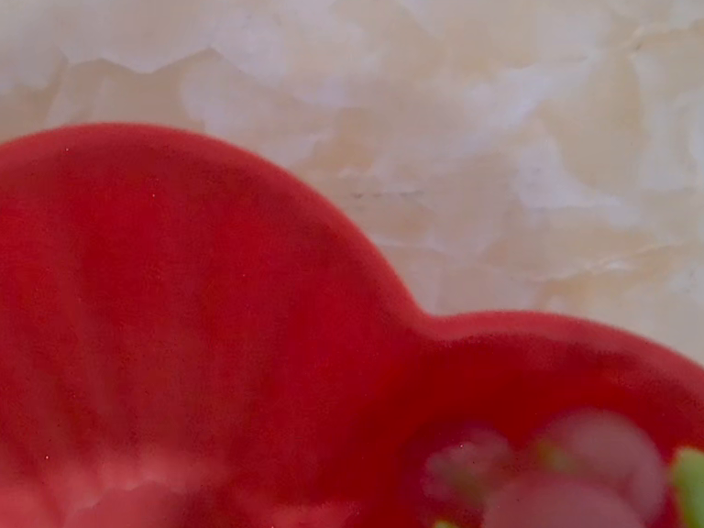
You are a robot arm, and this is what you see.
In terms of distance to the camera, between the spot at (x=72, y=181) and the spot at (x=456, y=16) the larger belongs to the spot at (x=456, y=16).
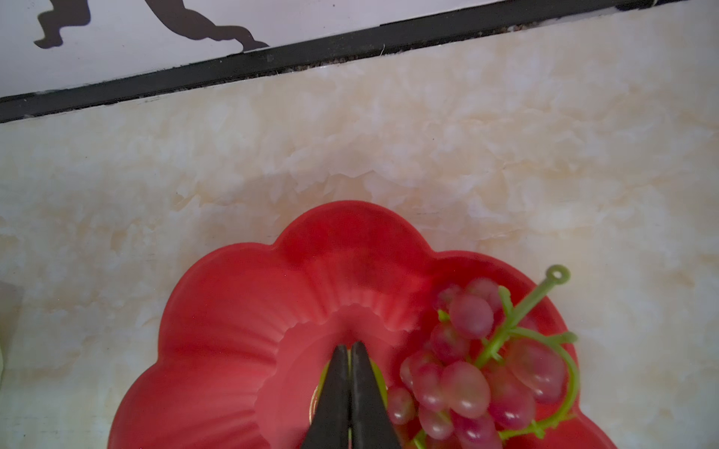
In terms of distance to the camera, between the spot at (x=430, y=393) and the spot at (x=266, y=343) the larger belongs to the spot at (x=266, y=343).
